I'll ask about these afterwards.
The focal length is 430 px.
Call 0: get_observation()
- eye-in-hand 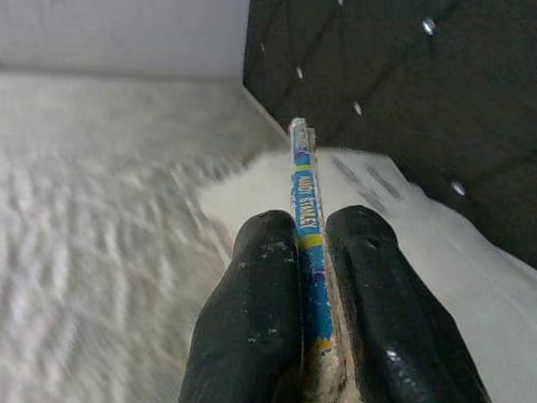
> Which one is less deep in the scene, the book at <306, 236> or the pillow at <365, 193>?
the book
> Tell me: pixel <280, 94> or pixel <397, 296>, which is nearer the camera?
pixel <397, 296>
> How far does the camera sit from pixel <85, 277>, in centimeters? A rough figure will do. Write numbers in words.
fifty-seven centimetres
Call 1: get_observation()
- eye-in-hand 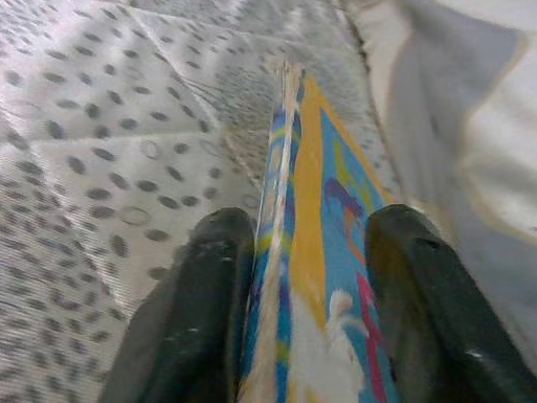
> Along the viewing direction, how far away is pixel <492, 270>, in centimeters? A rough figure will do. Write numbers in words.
twenty-one centimetres
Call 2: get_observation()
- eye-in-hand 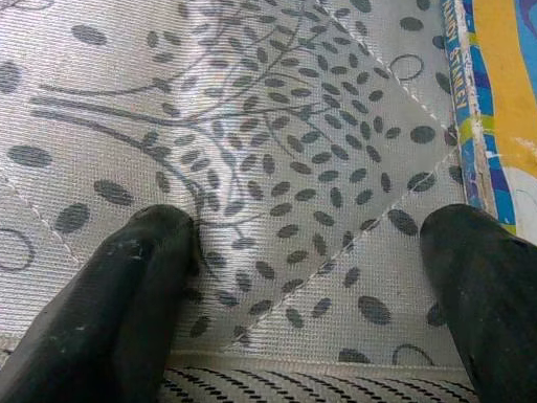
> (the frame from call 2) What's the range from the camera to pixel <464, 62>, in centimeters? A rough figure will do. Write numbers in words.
twelve centimetres
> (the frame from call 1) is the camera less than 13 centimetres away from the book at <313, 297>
yes
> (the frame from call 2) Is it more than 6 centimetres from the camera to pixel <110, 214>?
yes
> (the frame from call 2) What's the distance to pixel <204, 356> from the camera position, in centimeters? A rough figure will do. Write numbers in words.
nine centimetres
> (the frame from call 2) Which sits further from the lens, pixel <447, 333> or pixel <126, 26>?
pixel <126, 26>
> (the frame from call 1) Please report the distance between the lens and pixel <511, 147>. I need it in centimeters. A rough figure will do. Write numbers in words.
twenty-two centimetres
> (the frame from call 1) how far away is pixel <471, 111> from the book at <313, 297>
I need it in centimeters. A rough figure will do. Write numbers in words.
twenty-one centimetres
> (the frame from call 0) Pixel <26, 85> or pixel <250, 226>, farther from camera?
pixel <26, 85>
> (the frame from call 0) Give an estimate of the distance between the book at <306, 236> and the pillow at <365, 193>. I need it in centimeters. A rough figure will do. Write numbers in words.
forty-three centimetres
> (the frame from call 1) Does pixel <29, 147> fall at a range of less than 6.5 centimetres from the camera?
no
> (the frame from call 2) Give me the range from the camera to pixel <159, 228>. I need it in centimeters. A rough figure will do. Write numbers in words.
nine centimetres
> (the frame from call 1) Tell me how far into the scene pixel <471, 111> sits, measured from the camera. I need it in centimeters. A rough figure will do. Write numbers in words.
twenty-six centimetres
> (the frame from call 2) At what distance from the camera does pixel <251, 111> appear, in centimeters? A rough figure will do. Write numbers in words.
eleven centimetres
